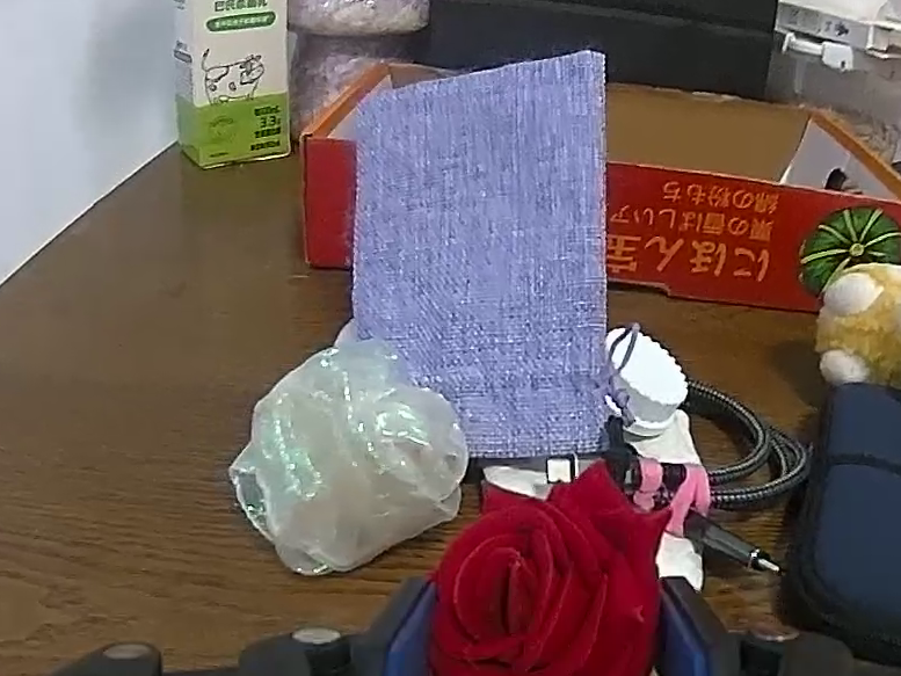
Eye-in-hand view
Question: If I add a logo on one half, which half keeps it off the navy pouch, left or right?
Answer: left

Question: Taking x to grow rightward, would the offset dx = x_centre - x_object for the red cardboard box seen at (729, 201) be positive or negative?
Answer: negative

